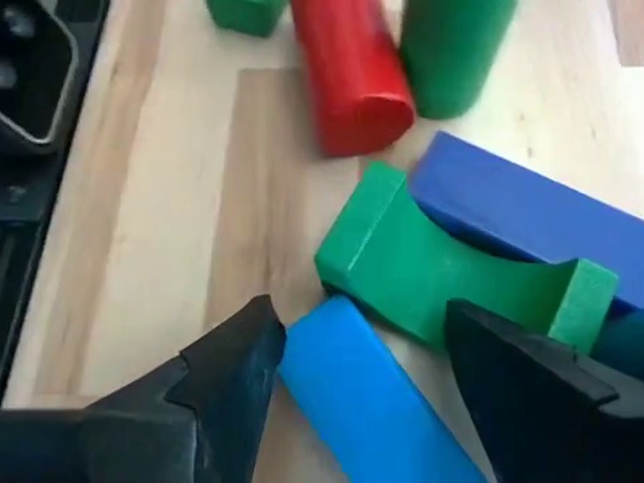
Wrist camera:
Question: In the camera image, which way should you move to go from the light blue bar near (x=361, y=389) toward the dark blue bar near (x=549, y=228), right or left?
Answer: Right.

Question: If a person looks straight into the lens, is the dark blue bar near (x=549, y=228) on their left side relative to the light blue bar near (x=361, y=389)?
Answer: Yes.

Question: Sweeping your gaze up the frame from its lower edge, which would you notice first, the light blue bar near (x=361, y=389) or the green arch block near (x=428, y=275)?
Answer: The light blue bar.

